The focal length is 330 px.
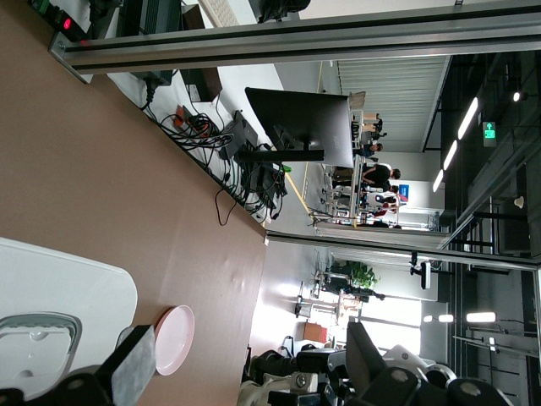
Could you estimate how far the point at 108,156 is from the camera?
651mm

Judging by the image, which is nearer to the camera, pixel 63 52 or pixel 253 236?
pixel 63 52

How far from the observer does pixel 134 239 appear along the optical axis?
0.74 meters

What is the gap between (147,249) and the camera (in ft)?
2.57

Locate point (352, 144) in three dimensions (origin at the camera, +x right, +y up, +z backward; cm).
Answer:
(27.2, 21.7, -114.0)

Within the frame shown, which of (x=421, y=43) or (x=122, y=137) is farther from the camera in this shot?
(x=122, y=137)

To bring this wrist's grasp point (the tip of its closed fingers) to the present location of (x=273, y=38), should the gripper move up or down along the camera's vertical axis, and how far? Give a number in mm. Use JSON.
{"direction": "up", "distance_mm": 279}

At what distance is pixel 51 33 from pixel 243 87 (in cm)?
75.3

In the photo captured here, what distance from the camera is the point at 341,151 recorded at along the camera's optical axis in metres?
1.21

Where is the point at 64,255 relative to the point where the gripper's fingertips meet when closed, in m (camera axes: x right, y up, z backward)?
(-0.254, 0.001, -0.246)

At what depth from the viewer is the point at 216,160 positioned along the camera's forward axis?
3.489ft

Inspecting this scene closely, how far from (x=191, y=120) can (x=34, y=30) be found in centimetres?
40.2

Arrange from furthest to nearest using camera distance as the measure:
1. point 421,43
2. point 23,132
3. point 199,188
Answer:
point 199,188
point 23,132
point 421,43

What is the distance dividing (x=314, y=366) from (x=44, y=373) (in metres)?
0.34

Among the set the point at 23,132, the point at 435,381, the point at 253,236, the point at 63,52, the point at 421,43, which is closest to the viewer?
the point at 435,381

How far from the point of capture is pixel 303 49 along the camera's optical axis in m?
0.42

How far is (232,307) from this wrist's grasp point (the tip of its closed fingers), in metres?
1.19

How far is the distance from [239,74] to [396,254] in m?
0.95

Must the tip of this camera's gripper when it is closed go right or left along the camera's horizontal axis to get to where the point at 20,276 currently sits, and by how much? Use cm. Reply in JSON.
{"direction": "left", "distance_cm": 26.8}

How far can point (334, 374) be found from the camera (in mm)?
268

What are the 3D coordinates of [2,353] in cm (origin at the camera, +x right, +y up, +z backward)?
(-28.8, -15.5, -34.6)

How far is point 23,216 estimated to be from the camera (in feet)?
1.65

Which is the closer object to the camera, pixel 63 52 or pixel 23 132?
pixel 23 132

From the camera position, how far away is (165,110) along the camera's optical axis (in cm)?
80.4

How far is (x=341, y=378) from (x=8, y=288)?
35.1 cm

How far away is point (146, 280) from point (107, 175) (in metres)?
0.28

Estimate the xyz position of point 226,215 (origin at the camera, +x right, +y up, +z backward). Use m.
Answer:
(-0.170, -0.031, -1.184)
